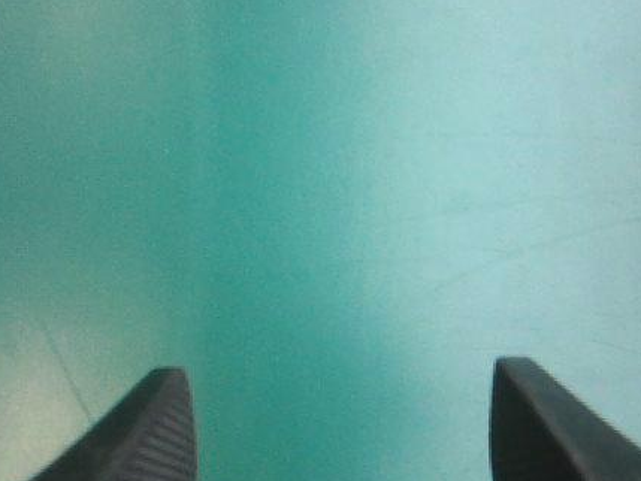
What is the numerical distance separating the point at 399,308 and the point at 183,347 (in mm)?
84

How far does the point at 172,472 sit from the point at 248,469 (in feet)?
0.588

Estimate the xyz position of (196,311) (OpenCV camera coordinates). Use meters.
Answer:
(-0.048, 0.027, 0.287)

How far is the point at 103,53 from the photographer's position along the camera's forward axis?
30.2cm

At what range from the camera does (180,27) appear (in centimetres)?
30.2

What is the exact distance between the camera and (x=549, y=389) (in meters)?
0.103

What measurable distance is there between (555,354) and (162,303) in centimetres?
15.1

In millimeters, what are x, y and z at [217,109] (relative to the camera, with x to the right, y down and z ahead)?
(-42, -53, 297)

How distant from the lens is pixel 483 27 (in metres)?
0.298

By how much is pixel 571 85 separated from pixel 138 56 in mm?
175

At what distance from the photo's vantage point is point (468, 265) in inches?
11.24

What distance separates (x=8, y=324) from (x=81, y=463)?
22.0cm

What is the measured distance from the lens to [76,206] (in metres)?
0.294

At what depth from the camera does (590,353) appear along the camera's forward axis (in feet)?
0.917

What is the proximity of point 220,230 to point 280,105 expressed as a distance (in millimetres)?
56

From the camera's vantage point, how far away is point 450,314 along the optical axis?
28.3cm

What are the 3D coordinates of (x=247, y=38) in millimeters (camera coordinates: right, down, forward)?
(-30, -83, 301)

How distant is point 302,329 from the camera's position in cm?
28.4
